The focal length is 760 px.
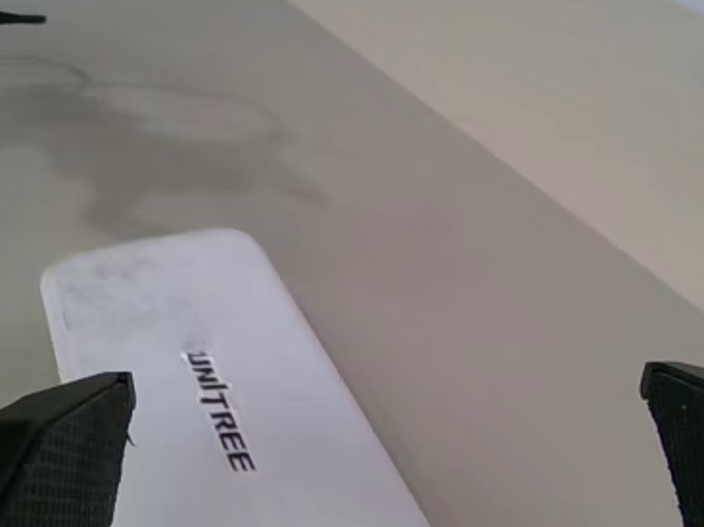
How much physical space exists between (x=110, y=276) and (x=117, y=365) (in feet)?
0.164

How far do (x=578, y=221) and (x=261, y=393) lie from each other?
240mm

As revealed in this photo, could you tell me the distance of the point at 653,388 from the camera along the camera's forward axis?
0.100 metres

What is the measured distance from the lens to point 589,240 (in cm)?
40.3

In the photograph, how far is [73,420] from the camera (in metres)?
0.079

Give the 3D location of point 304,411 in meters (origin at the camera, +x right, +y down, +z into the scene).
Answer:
(-0.015, 0.048, 0.241)

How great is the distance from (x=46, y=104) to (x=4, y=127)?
0.036 metres

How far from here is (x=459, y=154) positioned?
469 millimetres

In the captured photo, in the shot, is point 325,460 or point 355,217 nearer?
point 325,460

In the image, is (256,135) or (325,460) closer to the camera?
(325,460)

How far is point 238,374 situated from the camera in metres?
0.252

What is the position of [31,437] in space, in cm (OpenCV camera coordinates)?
(-3.1, 1.7, 7.1)

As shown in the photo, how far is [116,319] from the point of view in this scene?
26.9 centimetres

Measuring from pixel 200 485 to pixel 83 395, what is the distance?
137 mm

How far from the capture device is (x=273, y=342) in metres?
0.266

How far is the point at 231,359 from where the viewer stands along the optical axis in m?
0.257

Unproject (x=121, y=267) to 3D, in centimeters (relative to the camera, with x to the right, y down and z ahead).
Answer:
(-8.9, 0.2, 29.3)

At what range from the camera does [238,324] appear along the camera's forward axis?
272 millimetres

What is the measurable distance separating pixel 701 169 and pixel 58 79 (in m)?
0.413
